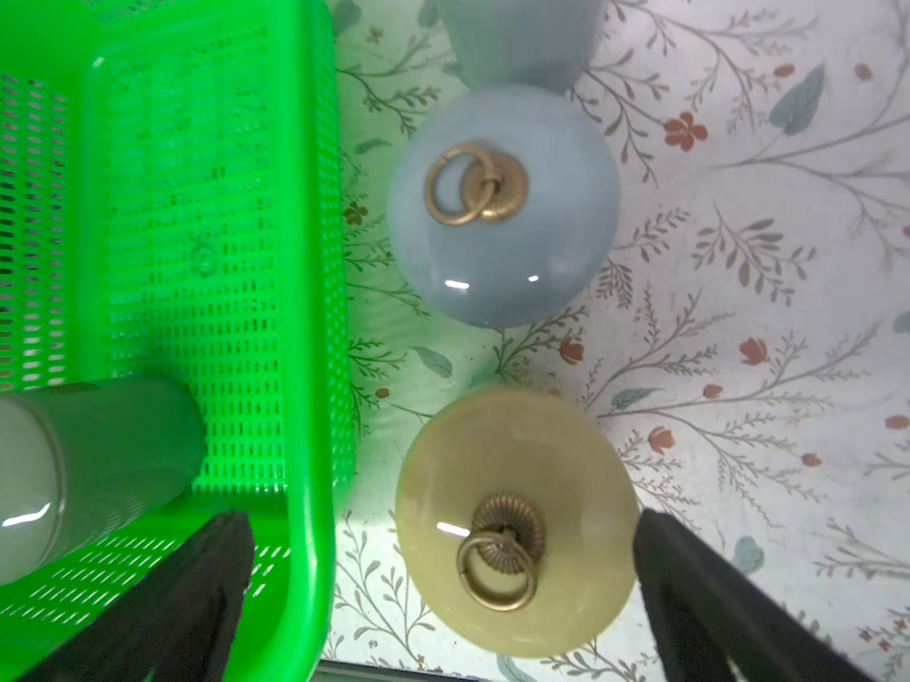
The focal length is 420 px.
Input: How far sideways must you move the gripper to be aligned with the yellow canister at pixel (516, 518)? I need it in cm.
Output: Right: 2.1 cm
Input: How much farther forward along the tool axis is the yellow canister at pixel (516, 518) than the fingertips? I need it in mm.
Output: About 20 mm
